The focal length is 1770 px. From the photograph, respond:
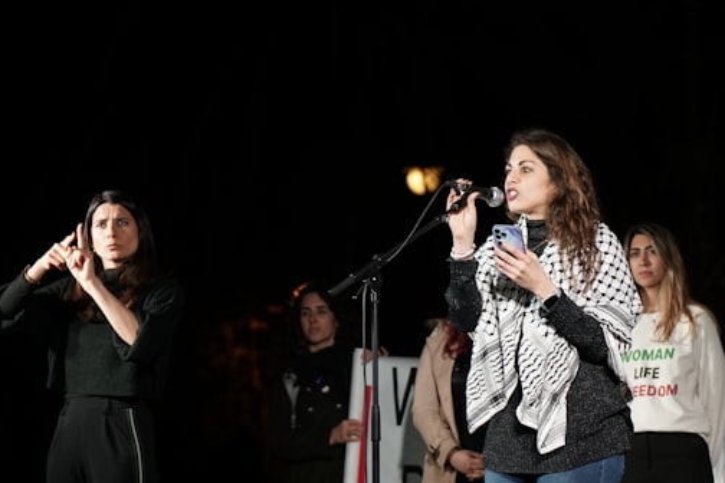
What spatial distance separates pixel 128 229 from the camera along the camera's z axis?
21.9ft

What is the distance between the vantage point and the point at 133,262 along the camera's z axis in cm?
668

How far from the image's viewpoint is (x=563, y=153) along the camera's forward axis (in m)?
5.80

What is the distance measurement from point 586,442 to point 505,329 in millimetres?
465

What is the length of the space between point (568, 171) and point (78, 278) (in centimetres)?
180

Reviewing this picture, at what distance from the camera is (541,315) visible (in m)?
5.66

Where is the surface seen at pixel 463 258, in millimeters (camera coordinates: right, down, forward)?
(329, 53, 5766)

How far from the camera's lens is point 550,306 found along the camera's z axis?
17.9 feet

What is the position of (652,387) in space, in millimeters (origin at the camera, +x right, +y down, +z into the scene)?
(1209, 608, 7325)

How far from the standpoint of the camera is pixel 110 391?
6443 mm

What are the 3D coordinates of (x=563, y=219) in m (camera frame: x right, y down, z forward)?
(0.65, -0.07, 5.74)

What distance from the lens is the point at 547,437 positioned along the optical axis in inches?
217

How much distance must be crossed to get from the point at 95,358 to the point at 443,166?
10.0 meters

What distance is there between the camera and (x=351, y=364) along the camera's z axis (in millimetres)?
8394

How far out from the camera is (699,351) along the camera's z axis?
735 centimetres

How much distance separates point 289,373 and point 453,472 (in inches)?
44.8

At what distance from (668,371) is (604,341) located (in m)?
1.83

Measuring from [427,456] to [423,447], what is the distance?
0.57 meters
